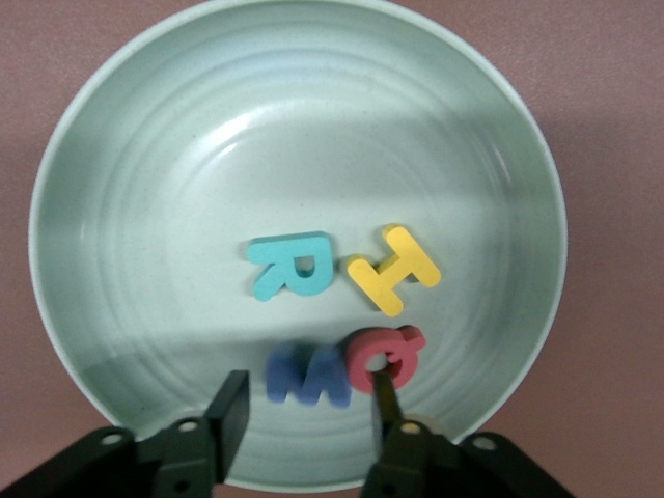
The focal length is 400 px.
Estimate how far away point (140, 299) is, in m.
0.170
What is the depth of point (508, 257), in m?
0.169
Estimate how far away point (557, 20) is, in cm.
15.5
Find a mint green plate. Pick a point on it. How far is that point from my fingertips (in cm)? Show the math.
Where the fingertips would meet: at (310, 405), depth ≈ 16.4 cm
Mint green plate: at (126, 123), depth ≈ 14.3 cm
Ahead = object depth - fingertip depth = 14.3 - 16.4 = -2.1 cm
Right of the fingertips ≈ -6.5 cm
Down from the fingertips ≈ -10.9 cm
Total distance = √(ahead² + right² + down²) = √((-2.1)² + (-6.5)² + (-10.9)²) = 12.9 cm
